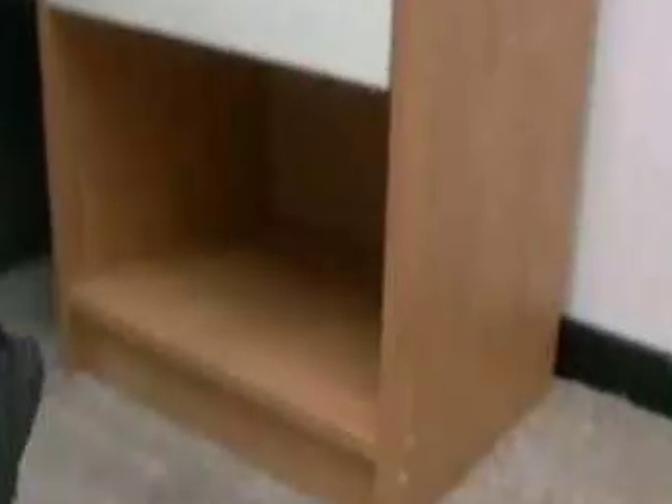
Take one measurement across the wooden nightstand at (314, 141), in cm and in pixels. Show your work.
Actual span: about 49.9 cm
Edge pixels: (45, 136), (579, 146)
Span in pixels = sqrt((579 - 45)^2 + (146 - 136)^2) = 534 px
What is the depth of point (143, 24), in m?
0.779
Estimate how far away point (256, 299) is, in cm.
94.5
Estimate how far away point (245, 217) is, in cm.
112.3
